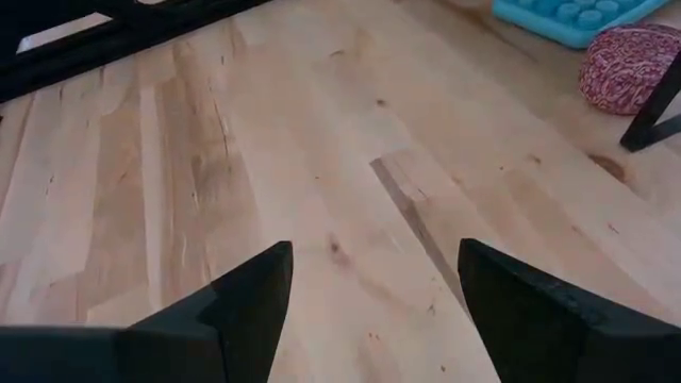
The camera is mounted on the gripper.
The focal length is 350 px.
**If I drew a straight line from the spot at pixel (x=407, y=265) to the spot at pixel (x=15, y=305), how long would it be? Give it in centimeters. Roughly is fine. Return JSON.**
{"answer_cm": 28}

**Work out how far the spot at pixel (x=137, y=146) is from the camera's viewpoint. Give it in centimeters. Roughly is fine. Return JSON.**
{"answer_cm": 33}

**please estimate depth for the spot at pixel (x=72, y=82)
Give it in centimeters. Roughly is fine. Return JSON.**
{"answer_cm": 43}

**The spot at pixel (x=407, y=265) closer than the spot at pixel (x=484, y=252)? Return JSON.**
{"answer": false}

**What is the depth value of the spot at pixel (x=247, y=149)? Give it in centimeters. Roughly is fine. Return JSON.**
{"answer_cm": 30}

